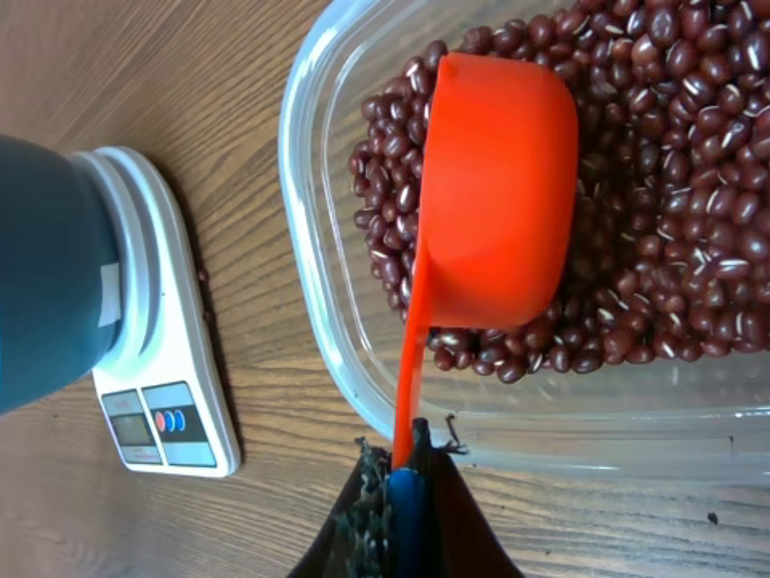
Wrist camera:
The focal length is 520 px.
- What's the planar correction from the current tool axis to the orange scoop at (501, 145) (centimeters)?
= 1.6 right / 5.4 up
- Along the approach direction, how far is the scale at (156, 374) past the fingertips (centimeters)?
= 20.0
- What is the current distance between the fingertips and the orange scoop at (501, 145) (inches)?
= 2.6
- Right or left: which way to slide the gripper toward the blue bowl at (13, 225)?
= left
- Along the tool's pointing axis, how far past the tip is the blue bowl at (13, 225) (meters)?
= 0.159
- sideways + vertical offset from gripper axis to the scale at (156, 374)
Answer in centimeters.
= 16.7 left / 11.4 down
